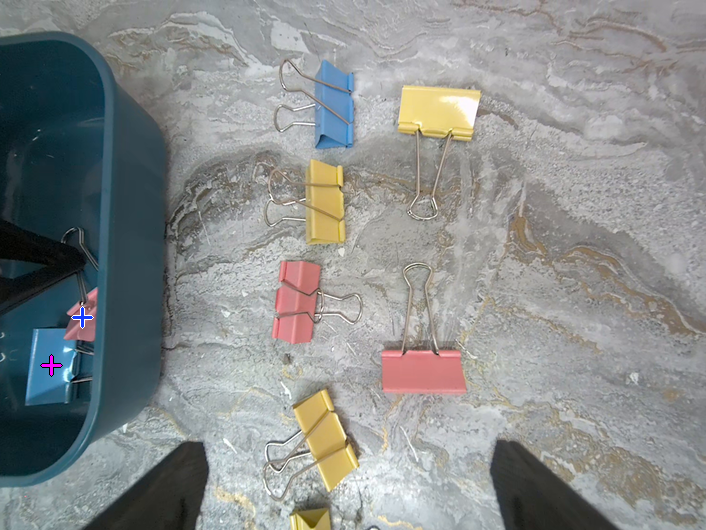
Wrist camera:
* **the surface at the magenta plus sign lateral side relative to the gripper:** left
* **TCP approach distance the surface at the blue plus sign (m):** 0.13
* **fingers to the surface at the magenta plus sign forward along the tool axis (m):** 0.11
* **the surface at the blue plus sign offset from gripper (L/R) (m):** 0.20 left
